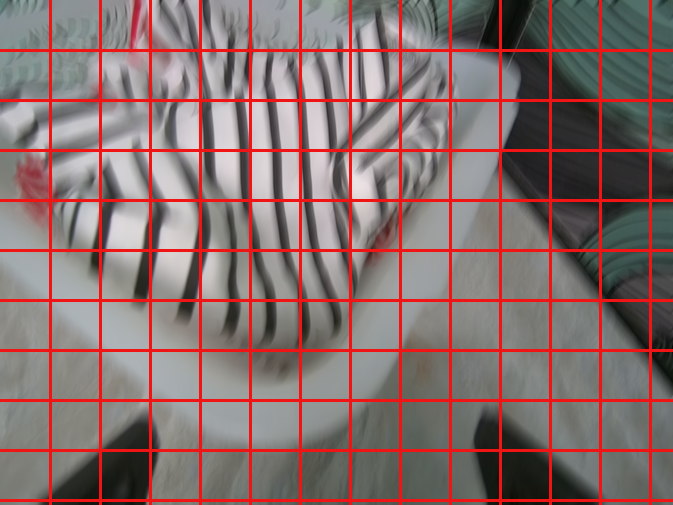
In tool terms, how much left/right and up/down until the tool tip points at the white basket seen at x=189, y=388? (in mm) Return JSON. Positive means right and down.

{"right_mm": -29, "down_mm": -23}

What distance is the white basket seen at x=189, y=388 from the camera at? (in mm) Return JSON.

{"result_mm": 79}

